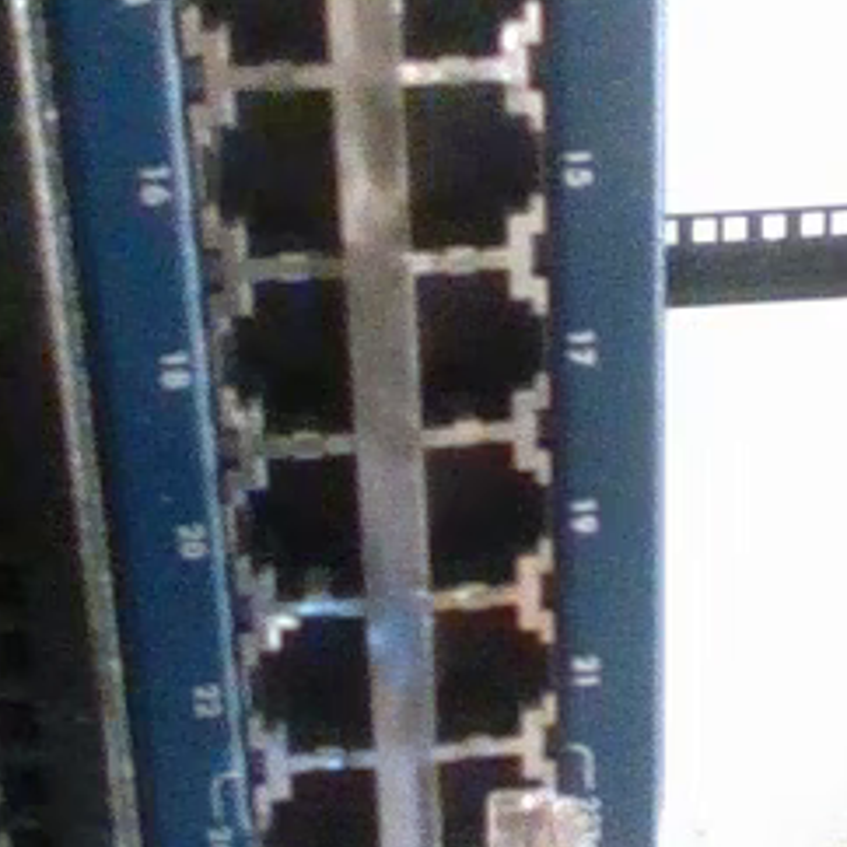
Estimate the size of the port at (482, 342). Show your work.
Real size ~ 1.1 cm
Edge pixels: (478, 275), (487, 418)
Size in pixels = sqrt((487 - 478)**2 + (418 - 275)**2) = 143 px
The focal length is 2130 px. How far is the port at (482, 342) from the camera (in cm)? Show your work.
Depth = focal length * real size / size in pixels = 2130 * 1.1 / 143 = 16.4 cm
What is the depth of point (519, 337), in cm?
16.7
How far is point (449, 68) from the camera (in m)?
0.157
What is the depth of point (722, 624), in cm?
369.9
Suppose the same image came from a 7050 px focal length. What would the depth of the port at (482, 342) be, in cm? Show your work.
Depth = focal length * real size / size in pixels = 7050 * 1.1 / 143 = 54.2 cm
